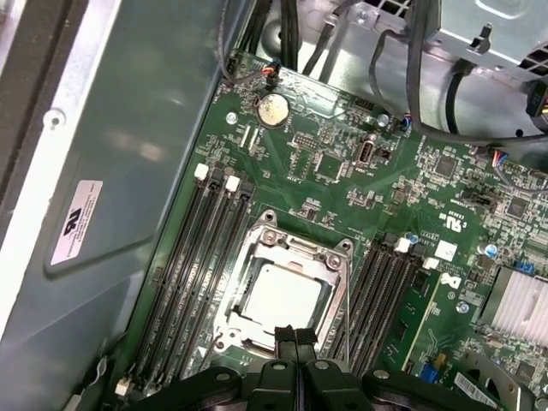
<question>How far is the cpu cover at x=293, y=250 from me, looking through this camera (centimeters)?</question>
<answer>Its depth is about 22.4 cm.</answer>
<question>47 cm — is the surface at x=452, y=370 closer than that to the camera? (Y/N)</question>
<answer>Y</answer>
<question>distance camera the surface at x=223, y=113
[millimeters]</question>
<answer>That's 225 mm.</answer>
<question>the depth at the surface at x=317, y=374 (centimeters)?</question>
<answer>Maybe 10.4 cm.</answer>
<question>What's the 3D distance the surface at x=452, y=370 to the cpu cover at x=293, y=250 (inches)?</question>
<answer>That's roughly 5.0 in.</answer>
